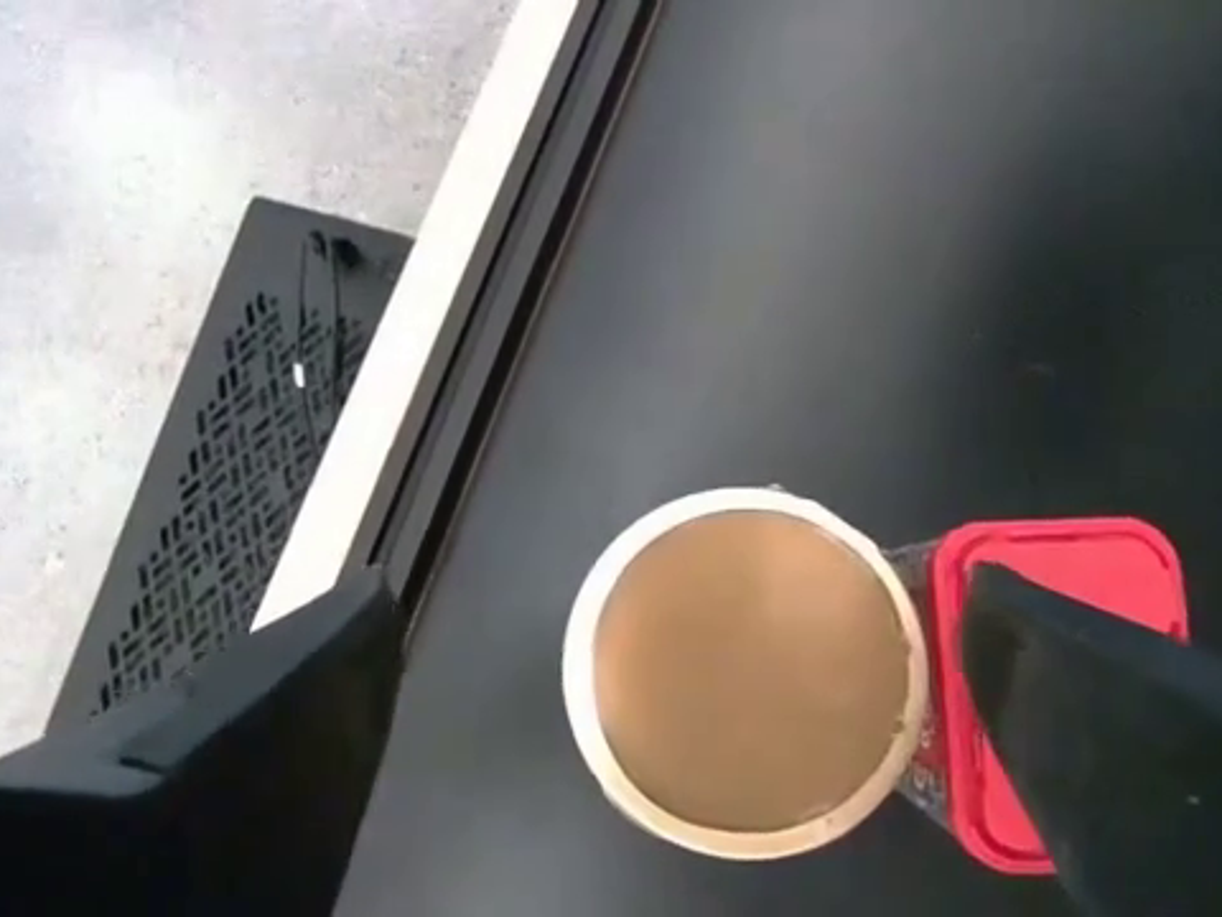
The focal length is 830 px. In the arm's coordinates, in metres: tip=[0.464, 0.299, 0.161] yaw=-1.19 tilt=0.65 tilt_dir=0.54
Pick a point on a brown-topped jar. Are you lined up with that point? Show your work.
Brown-topped jar: at (742, 668)
Where the gripper would land if lowered straight down: (681, 624)
Offset right in the picture ≈ 0.009 m
Offset up in the picture ≈ -0.006 m
Picture right, in the arm's axes = (cos(yaw), sin(yaw)) = (cos(-1.19), sin(-1.19)) = (0.372, -0.928)
Picture up, in the arm's axes = (-sin(yaw), cos(yaw)) = (0.928, 0.372)
Move = offset right * picture right + offset up * picture up = 0.009 * (0.372, -0.928) + (-0.006) * (0.928, 0.372) = (-0.002, -0.011) m
Target = tip + move = (0.464, 0.299) + (-0.002, -0.011) = (0.462, 0.288) m
Length of the move = sqrt((-0.002)^2 + (-0.011)^2) = 0.011 m
Lined up (within 0.02 m)? 0.011 < 0.02, so yes
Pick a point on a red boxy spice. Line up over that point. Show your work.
Red boxy spice: at (1083, 564)
Where the gripper would land if lowered straight down: (681, 624)
Offset right in the picture ≈ 0.077 m
Offset up in the picture ≈ 0.017 m
Picture right, in the arm's axes = (cos(yaw), sin(yaw)) = (cos(-1.19), sin(-1.19)) = (0.372, -0.928)
Picture up, in the arm's axes = (-sin(yaw), cos(yaw)) = (0.928, 0.372)
Move = offset right * picture right + offset up * picture up = 0.077 * (0.372, -0.928) + 0.017 * (0.928, 0.372) = (0.044, -0.065) m
Target = tip + move = (0.464, 0.299) + (0.044, -0.065) = (0.508, 0.234) m
Length of the move = sqrt(0.044^2 + (-0.065)^2) = 0.078 m
Lined up before moving (within 0.02 m)? 0.078 >= 0.02, so no
